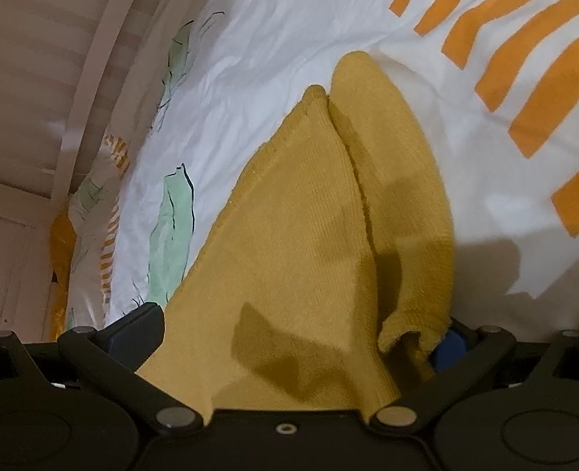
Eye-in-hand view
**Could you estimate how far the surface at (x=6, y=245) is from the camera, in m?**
Roughly 1.069 metres

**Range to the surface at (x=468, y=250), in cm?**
Roughly 10.5 centimetres

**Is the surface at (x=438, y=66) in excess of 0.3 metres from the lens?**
No

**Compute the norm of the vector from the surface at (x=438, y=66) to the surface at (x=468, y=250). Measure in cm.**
Roughly 7.5 centimetres

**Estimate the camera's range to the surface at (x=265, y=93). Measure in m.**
Roughly 0.265 metres

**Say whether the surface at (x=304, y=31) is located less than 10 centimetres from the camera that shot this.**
No

